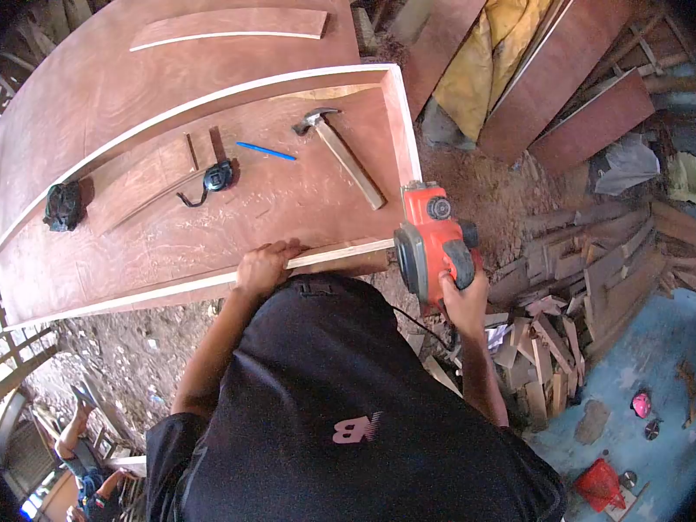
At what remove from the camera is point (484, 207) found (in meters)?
1.617

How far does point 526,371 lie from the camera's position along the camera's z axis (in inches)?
57.70

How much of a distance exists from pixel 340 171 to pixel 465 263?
0.329 metres

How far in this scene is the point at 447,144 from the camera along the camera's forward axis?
1399 millimetres

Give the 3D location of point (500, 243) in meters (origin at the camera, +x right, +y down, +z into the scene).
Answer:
(1.089, -0.128, 1.684)

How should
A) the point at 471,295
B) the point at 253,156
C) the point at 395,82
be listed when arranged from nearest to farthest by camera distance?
the point at 471,295, the point at 395,82, the point at 253,156

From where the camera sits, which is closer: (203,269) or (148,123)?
(148,123)

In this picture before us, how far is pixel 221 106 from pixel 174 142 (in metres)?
0.127

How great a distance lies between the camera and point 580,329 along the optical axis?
4.546 ft

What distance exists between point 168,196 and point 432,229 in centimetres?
58.0

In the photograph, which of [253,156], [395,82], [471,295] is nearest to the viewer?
[471,295]

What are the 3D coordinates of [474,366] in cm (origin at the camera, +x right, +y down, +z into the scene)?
(20.6, 17.1, 37.6)

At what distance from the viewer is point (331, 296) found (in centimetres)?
41.2

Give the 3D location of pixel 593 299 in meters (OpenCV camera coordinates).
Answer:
(1.868, 0.289, 1.369)

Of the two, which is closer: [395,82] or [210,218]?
[395,82]

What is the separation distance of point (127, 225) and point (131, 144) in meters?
0.208

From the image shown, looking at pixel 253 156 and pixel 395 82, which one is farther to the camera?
pixel 253 156

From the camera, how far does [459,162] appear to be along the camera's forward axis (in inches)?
57.62

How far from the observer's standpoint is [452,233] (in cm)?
43.4

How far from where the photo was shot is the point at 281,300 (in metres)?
0.407

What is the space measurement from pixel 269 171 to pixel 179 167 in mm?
201

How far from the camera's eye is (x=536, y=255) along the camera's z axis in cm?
164.8

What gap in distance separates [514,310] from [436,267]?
1545 mm
